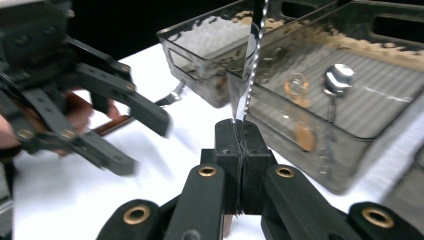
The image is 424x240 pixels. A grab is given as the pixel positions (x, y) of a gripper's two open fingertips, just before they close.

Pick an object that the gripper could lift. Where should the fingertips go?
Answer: [[313, 81], [359, 87]]

